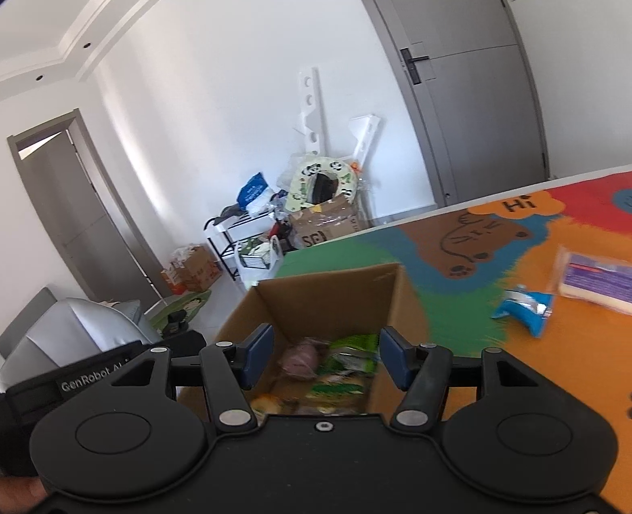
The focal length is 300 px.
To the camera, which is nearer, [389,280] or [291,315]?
[389,280]

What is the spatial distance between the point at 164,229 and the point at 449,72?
2556 mm

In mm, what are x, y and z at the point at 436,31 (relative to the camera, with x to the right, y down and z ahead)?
(677, -1294, 1270)

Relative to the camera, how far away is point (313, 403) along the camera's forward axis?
0.738ft

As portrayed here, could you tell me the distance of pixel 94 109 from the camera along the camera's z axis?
1933 mm

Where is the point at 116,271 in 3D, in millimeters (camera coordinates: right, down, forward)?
(-1800, 129, 2302)

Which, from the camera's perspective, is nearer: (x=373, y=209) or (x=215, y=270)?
(x=373, y=209)

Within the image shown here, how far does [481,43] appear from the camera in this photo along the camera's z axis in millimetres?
1229

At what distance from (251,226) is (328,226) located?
65.2 centimetres

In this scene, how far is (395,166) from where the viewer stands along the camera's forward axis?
1.79 meters

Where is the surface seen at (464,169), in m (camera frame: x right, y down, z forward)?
(0.935, -0.558, 1.691)

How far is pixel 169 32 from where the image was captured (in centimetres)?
151.9

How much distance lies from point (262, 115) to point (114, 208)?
1550 mm

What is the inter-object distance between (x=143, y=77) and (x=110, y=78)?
1.399 ft

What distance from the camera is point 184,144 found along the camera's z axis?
78.98 inches

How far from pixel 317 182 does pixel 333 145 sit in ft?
1.02

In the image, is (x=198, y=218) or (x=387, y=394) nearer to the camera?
(x=387, y=394)

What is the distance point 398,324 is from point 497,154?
1.90 m

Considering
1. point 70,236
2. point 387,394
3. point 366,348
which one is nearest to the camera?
point 387,394

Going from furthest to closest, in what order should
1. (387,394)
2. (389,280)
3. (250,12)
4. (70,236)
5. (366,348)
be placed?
(70,236)
(250,12)
(366,348)
(389,280)
(387,394)

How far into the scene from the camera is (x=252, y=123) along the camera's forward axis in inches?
72.04

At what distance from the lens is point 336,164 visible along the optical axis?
60.65 inches

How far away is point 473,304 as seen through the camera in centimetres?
29.4
